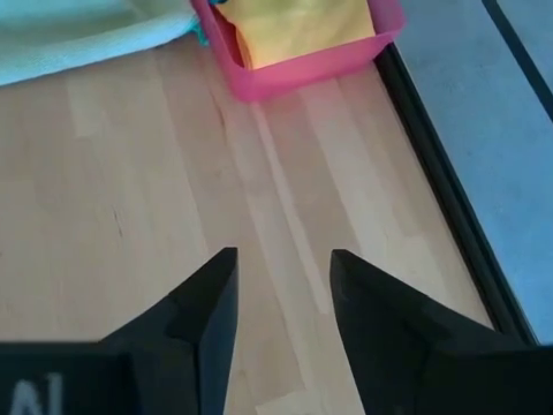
Operator: I'd like the distance from the camera to pixel (304, 369).
Robot: Depth: 331 mm.
Operator: What's the camera's distance to pixel (2, 302)?
Robot: It's roughly 302 mm from the lens.
Operator: At what distance from the camera does pixel (219, 221) appear?
Robot: Roughly 355 mm from the viewpoint.
